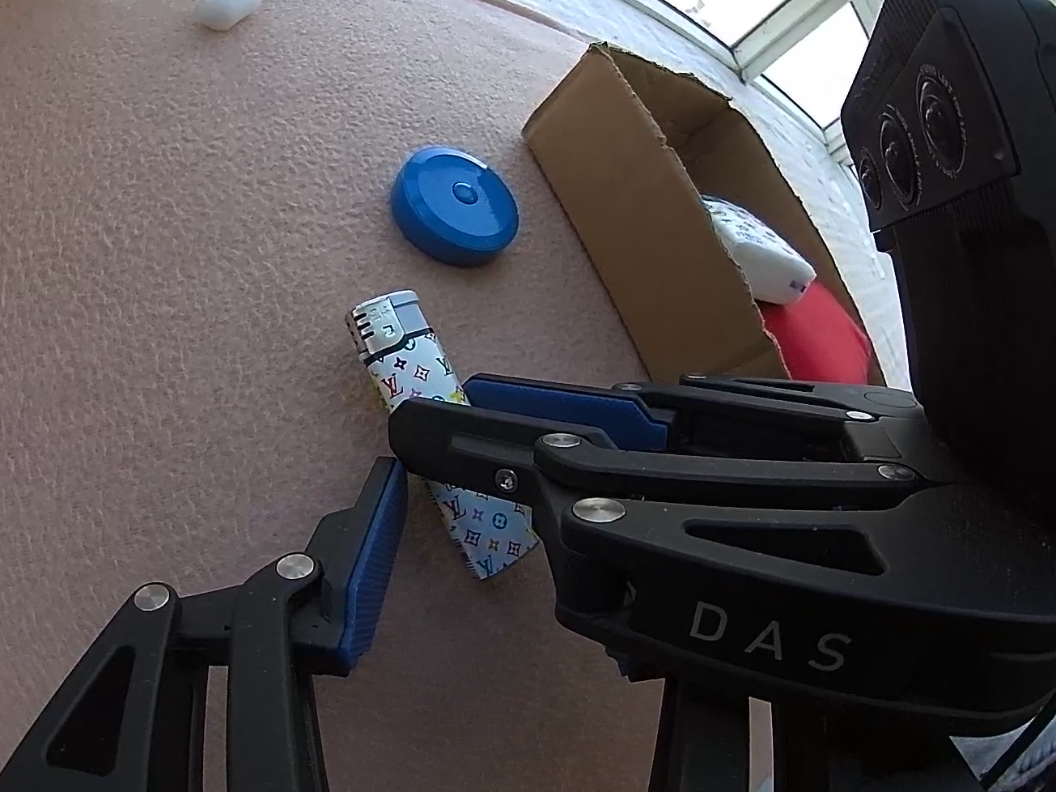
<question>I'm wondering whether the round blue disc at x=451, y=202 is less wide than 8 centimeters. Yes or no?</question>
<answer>Yes.</answer>
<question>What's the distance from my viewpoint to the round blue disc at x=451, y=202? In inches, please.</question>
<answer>The round blue disc at x=451, y=202 lies at roughly 6.9 inches from the camera.</answer>
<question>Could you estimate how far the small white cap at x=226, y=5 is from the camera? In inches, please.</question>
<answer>In this image, the depth of the small white cap at x=226, y=5 is roughly 6.4 inches.</answer>
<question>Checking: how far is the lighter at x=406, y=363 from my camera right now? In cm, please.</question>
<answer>The lighter at x=406, y=363 lies at roughly 13.1 centimeters from the camera.</answer>
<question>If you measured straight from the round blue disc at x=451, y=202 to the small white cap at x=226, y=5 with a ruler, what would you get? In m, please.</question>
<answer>The round blue disc at x=451, y=202 and the small white cap at x=226, y=5 are 0.144 meters apart.</answer>
